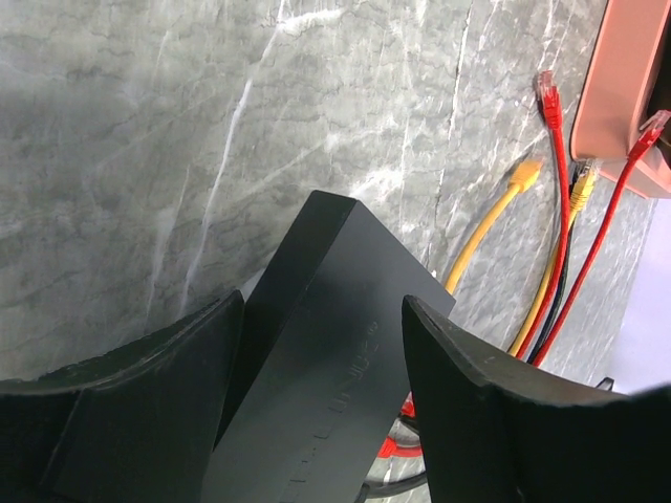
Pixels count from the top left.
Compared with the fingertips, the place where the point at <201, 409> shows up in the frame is lower.
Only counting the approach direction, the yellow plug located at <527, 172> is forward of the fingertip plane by 127 mm.
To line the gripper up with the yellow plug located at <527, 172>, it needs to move 129 mm right.
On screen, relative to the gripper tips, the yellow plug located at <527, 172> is higher.
